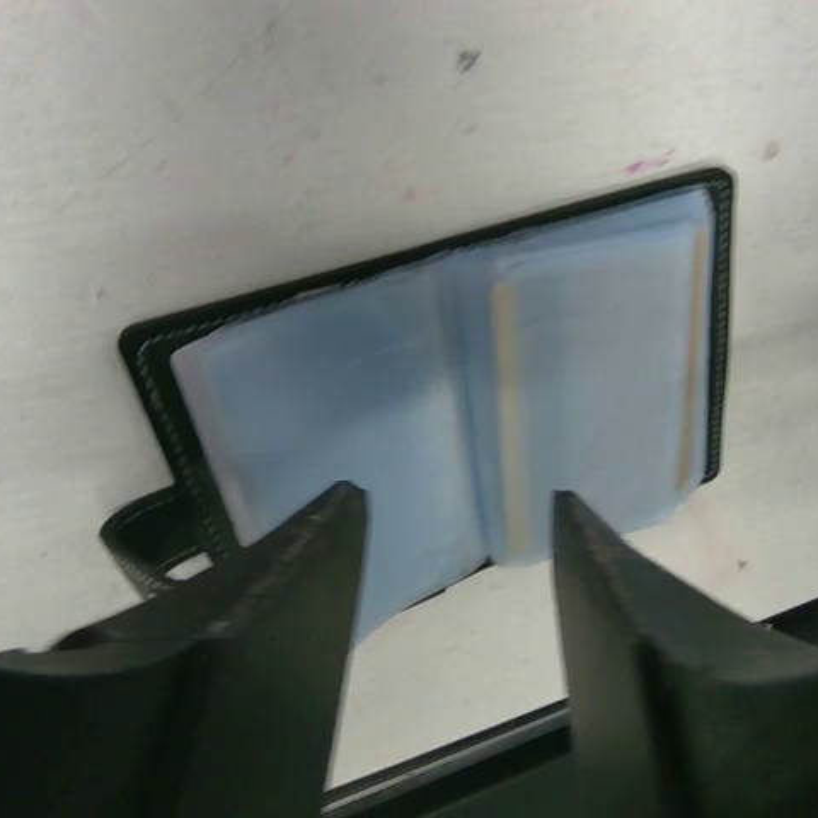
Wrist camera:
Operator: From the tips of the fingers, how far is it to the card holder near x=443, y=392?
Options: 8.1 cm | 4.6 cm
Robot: 4.6 cm
